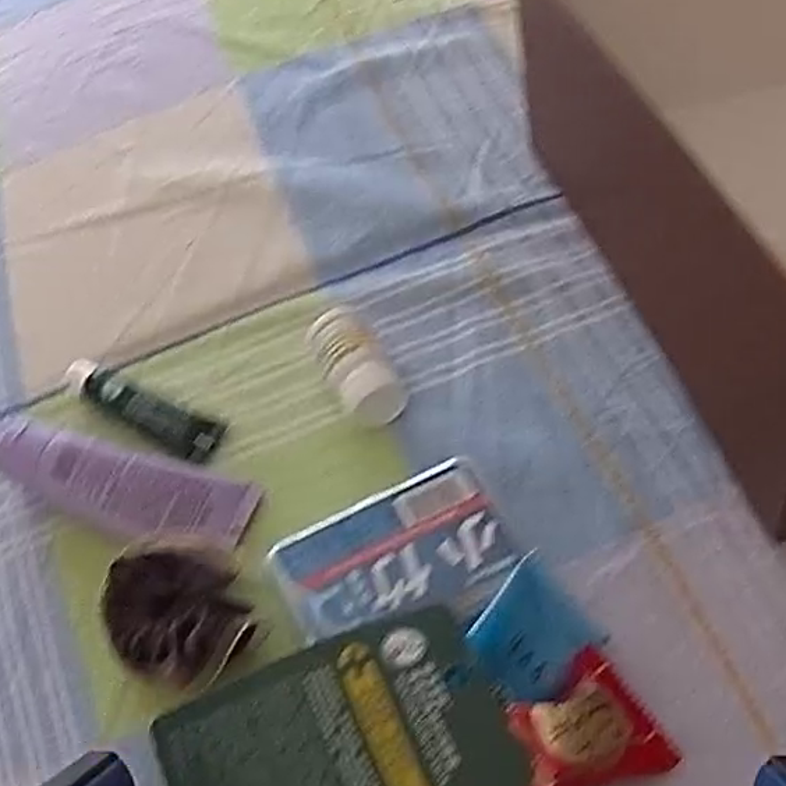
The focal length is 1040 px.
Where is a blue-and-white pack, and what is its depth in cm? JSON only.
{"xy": [390, 556], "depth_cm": 36.0}
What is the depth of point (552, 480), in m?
0.404
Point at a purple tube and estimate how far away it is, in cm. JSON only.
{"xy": [126, 482], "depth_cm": 40.2}
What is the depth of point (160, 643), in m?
0.351
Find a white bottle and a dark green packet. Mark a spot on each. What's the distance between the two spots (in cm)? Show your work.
White bottle: at (358, 364), depth ≈ 41.2 cm
Dark green packet: at (349, 779), depth ≈ 31.7 cm
Gap in the image plane ≈ 14.3 cm
Depth gap = 41.2 - 31.7 = 9.5 cm
Total distance = √(gap in the image plane² + depth gap²) = √(14.3² + 9.5²) = 17.2 cm
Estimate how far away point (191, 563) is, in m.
0.361
